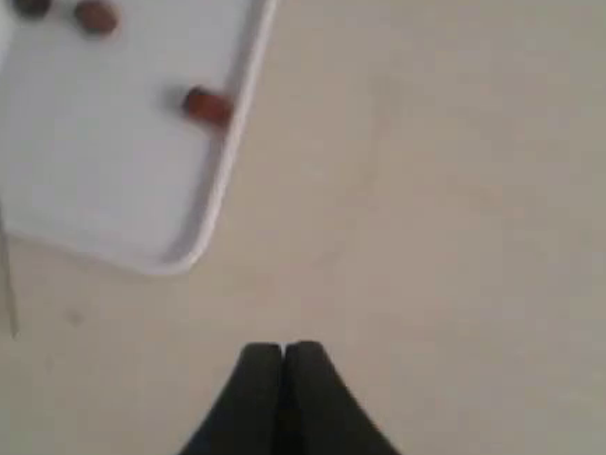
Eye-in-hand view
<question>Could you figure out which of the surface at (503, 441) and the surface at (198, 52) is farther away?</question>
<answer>surface at (198, 52)</answer>
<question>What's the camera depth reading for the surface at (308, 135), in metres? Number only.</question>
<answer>0.395</answer>
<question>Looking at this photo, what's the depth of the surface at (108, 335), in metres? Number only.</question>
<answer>0.401</answer>
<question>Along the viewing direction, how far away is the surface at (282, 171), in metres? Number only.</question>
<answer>0.394</answer>
